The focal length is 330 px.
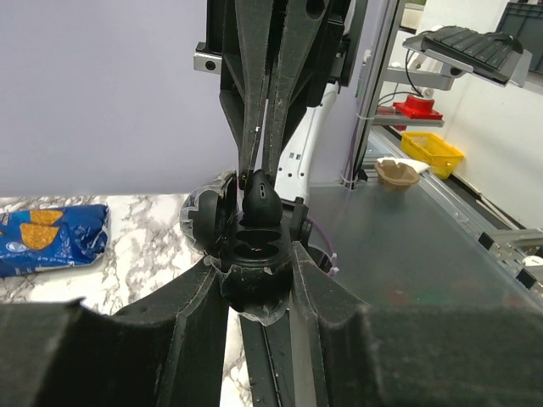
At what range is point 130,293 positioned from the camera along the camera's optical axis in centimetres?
51.3

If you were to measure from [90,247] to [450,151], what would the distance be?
9.082 ft

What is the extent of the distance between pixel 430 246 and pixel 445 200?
0.225 metres

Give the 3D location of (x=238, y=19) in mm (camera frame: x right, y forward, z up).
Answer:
(-15, 137, 78)

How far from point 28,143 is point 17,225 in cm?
19.9

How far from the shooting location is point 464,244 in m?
0.716

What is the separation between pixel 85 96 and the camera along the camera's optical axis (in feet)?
2.087

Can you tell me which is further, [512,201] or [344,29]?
[512,201]

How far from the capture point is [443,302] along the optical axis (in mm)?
571

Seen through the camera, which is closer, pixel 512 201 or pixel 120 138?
pixel 120 138

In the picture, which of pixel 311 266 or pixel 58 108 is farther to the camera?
pixel 58 108

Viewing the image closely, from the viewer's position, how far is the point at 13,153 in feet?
2.195

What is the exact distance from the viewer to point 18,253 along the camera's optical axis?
0.491m

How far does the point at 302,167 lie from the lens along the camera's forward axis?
0.494m

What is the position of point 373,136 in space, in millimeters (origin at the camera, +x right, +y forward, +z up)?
(357, 1186, 253)

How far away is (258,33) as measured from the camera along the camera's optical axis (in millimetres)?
138

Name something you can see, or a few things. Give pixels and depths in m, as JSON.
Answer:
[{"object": "charging case", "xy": [254, 292], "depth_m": 0.098}]

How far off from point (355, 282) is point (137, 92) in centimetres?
55.2
